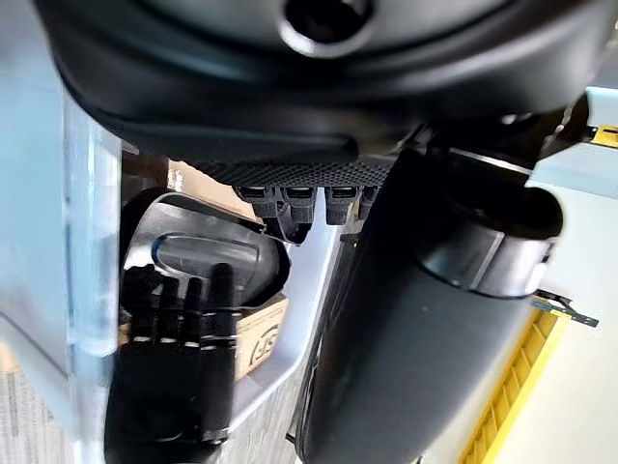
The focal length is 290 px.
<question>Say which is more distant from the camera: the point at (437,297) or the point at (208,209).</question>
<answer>point at (208,209)</answer>
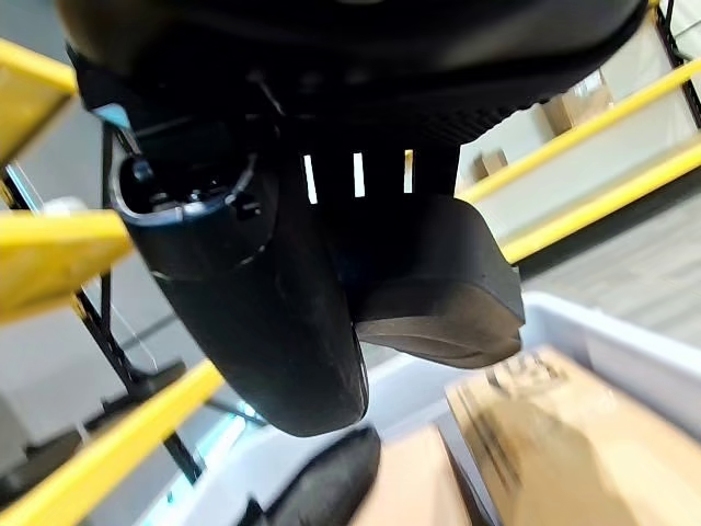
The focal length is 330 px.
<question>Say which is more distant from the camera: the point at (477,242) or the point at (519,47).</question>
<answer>point at (477,242)</answer>
